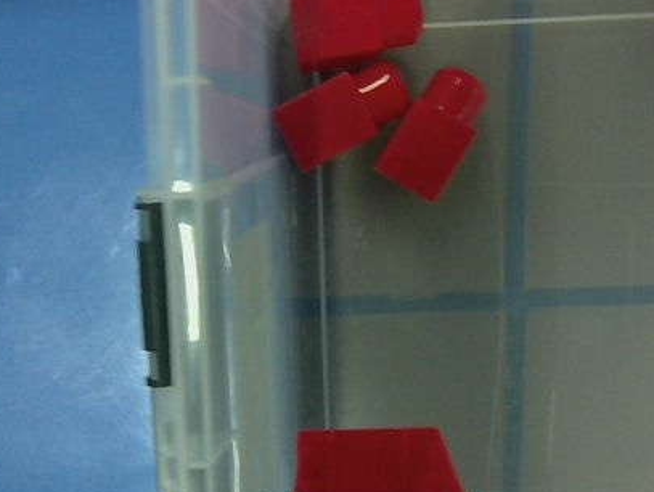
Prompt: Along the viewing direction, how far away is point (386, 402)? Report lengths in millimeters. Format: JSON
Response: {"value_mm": 388}

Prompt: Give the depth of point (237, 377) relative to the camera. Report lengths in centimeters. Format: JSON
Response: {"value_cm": 24.5}

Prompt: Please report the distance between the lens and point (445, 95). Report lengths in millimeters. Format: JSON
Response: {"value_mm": 337}

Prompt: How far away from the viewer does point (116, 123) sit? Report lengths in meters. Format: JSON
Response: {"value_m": 0.365}

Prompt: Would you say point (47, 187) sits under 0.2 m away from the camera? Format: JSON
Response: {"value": false}

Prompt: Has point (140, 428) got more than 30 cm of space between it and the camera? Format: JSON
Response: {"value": true}

